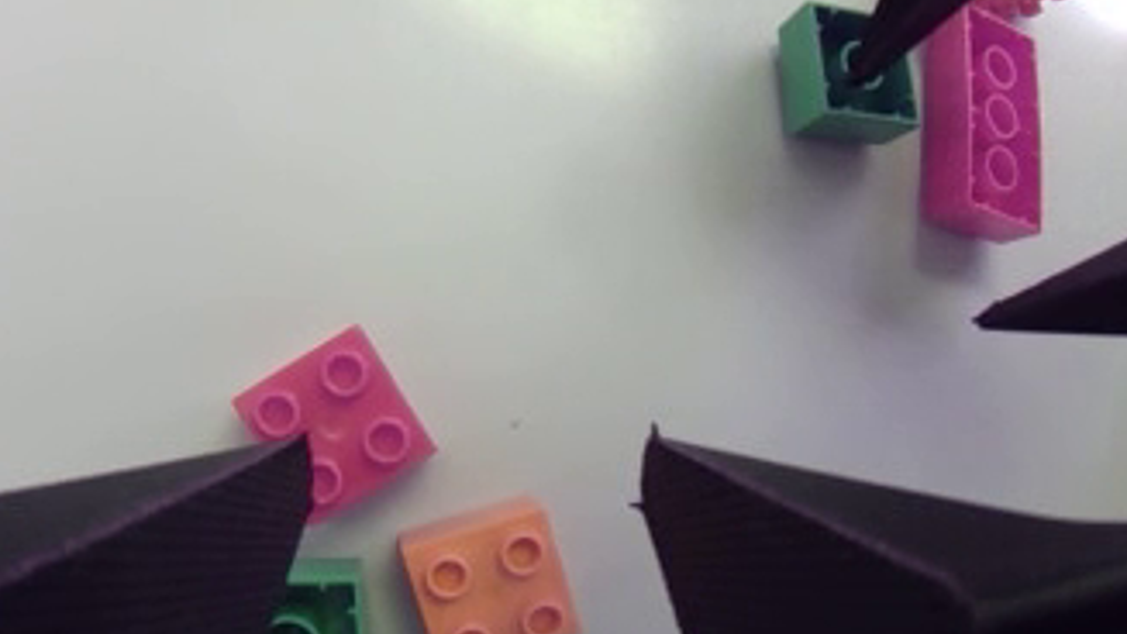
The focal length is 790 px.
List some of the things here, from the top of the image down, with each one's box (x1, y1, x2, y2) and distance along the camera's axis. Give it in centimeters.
- light green toy brick: [779, 3, 920, 145], 18.0 cm
- pink toy brick: [920, 7, 1041, 241], 18.5 cm
- pink toy brick: [234, 327, 434, 524], 15.5 cm

